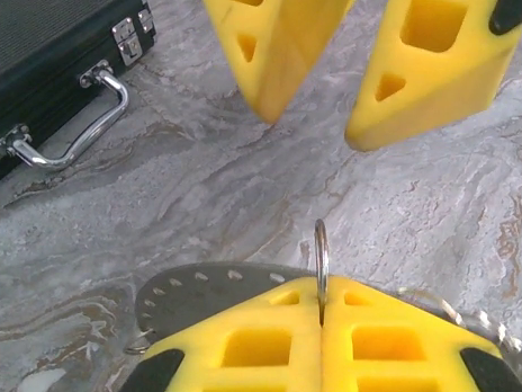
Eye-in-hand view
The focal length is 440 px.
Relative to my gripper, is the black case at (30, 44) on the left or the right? left
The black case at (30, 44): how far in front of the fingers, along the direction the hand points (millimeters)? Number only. 280
